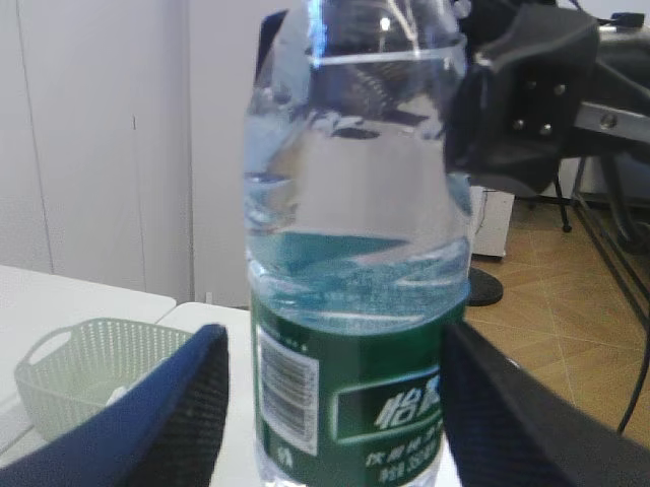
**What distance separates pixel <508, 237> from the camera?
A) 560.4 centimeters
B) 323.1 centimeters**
B

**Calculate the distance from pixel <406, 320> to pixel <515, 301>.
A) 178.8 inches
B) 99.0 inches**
B

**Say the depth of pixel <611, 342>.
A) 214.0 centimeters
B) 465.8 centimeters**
A

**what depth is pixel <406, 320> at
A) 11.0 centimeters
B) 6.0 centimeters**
A

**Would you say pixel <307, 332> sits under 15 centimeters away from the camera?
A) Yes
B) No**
A

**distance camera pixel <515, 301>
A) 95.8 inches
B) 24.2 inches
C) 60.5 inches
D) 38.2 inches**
A

